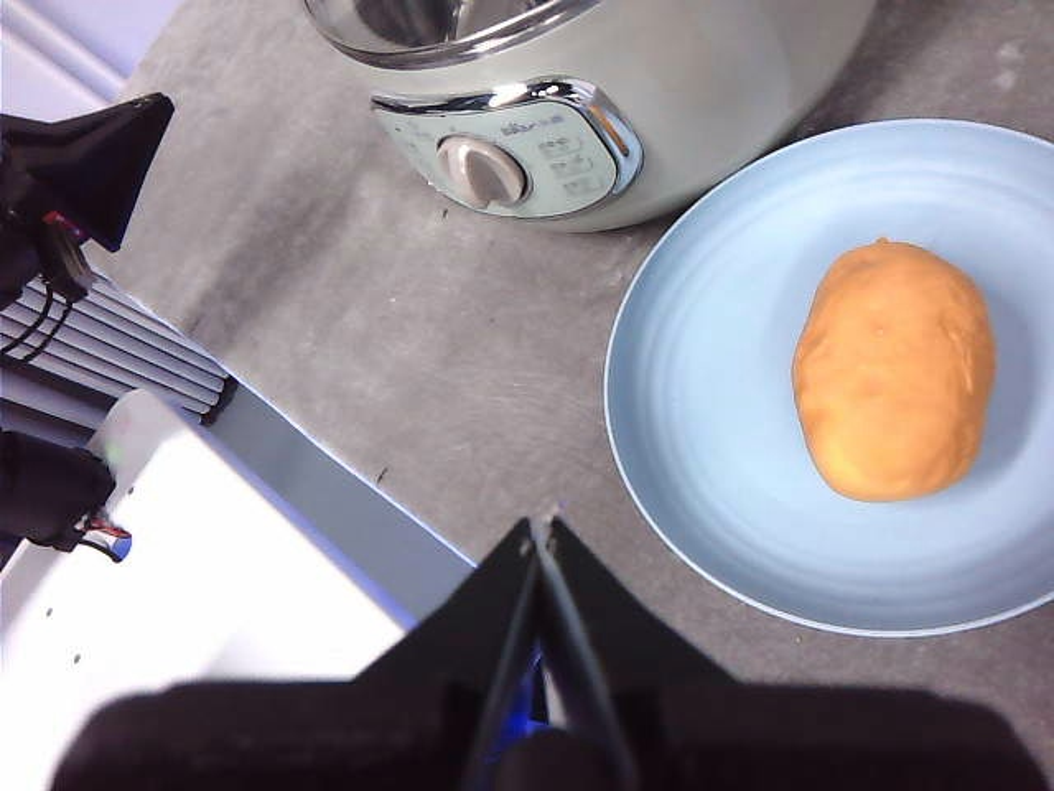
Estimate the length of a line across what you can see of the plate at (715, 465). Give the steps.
Physical size ≈ 19.7 cm
Edge pixels: (829, 134), (829, 628)
Size in pixels = 628 − 134 = 494 px
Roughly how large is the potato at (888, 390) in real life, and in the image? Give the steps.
Physical size ≈ 8.6 cm
Edge pixels: (867, 499), (918, 247)
Size in pixels = √((918 − 867)² + (499 − 247)²) = 257 px
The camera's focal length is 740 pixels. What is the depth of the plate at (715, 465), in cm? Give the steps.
Depth = focal length × physical size ÷ size in pixels = 740 × 19.7 ÷ 494 = 29.5 cm
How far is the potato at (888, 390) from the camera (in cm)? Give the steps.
Depth = focal length × physical size ÷ size in pixels = 740 × 8.6 ÷ 257 = 24.8 cm
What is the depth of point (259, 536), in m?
0.416
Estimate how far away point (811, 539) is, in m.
0.276
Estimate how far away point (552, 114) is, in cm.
27.5
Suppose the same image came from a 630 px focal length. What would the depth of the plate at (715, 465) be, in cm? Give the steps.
Depth = focal length × physical size ÷ size in pixels = 630 × 19.7 ÷ 494 = 25.1 cm
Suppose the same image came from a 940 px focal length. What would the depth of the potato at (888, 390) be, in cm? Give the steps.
Depth = focal length × physical size ÷ size in pixels = 940 × 8.6 ÷ 257 = 31.5 cm
